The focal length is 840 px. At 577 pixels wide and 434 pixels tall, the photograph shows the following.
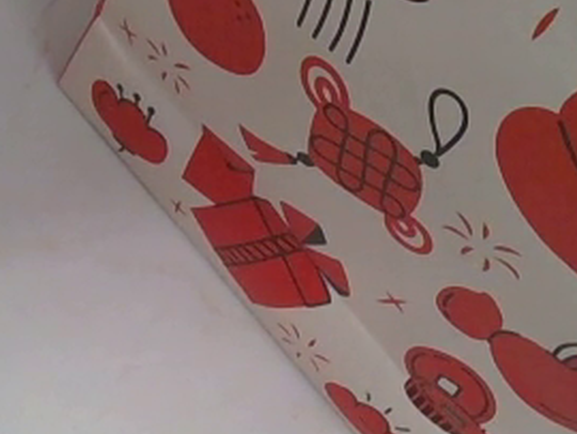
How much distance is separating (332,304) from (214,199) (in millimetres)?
56

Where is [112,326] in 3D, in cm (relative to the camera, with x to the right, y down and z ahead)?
(-6.6, 4.1, 30.7)

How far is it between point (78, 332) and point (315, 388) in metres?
0.101

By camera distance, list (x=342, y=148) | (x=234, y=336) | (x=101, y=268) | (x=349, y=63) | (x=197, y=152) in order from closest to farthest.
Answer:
(x=349, y=63) < (x=342, y=148) < (x=197, y=152) < (x=101, y=268) < (x=234, y=336)

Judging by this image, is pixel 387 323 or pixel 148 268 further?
pixel 148 268

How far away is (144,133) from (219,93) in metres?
0.053

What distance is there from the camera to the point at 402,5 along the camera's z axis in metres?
0.196

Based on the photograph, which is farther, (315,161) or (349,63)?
(315,161)

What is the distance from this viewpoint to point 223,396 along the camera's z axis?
1.055 feet

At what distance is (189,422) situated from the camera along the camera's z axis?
31.1 centimetres

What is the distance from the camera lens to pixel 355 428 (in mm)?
342

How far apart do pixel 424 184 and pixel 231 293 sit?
13.2 cm

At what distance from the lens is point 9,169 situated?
30.4cm

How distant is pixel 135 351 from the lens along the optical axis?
309 millimetres

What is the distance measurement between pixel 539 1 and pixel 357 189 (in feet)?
0.279

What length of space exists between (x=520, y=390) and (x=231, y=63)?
12.7 centimetres

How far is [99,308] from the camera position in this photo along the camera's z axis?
0.306 metres

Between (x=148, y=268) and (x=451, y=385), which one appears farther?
(x=148, y=268)

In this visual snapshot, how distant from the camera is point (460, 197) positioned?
0.714 feet

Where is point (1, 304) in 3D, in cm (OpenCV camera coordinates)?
(-10.2, 3.1, 28.8)

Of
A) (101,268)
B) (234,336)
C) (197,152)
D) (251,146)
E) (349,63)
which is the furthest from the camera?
(234,336)

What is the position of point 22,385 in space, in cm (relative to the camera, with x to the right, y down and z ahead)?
(-9.3, 5.9, 28.3)

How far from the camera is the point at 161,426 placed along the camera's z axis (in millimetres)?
305
